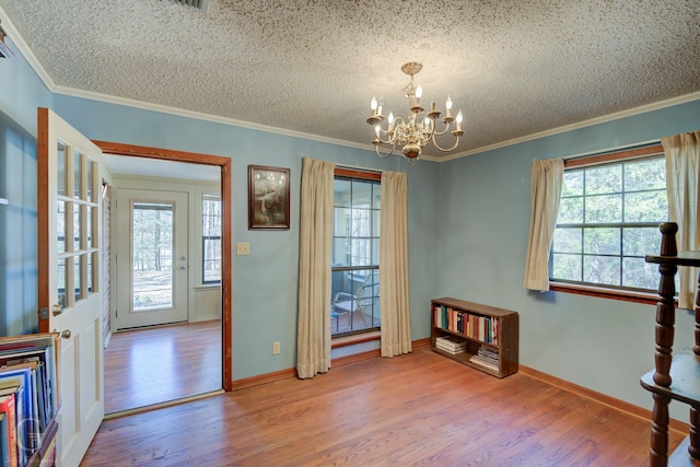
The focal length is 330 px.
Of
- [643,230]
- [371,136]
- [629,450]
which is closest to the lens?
[629,450]

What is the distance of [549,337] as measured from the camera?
10.2ft

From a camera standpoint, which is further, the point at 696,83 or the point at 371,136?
the point at 371,136

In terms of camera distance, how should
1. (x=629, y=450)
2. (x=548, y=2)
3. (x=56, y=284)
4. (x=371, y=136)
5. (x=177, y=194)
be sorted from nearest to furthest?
(x=548, y=2), (x=56, y=284), (x=629, y=450), (x=371, y=136), (x=177, y=194)

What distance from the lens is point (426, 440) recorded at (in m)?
2.23

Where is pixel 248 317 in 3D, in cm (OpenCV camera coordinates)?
(-93, 77, 301)

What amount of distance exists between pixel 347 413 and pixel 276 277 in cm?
134

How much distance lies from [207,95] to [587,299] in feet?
11.5

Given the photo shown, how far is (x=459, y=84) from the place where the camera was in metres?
2.16

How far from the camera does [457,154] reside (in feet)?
13.1

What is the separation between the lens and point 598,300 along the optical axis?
278cm

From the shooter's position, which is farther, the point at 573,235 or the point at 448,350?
the point at 448,350

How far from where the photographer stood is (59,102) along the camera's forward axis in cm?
229

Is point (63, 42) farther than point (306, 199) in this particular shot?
No

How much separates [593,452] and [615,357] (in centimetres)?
91

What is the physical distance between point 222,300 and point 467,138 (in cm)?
286

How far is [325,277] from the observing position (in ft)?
11.0

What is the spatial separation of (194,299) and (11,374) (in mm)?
4391

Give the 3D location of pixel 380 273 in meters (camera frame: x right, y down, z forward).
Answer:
(0.34, 0.46, 3.74)

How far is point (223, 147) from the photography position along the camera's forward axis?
293 cm

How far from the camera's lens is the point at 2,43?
3.89ft

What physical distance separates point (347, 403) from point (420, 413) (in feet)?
1.95

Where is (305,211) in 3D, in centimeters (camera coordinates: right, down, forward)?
(-44, -22, 323)
